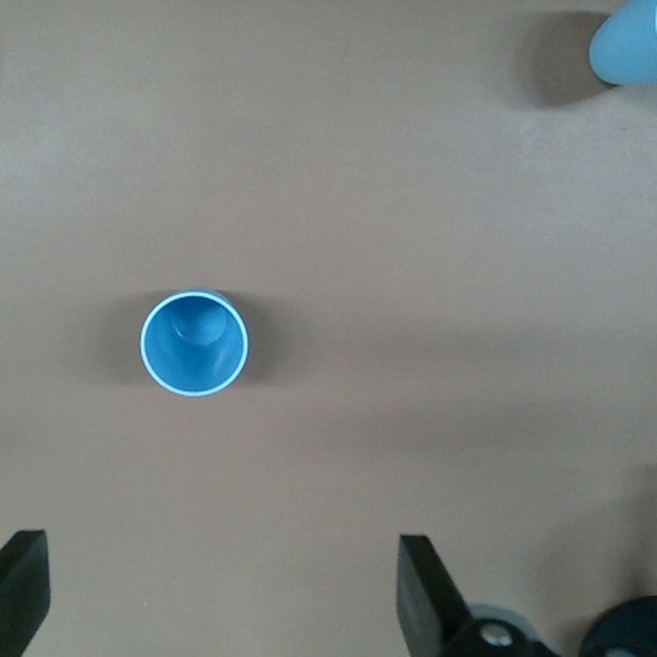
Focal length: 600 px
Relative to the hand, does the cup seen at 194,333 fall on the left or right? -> left
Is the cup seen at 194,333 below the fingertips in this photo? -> no
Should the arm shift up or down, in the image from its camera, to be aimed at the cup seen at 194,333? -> up
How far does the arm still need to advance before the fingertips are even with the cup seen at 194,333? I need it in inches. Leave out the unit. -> 14.9
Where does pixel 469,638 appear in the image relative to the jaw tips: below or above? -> below
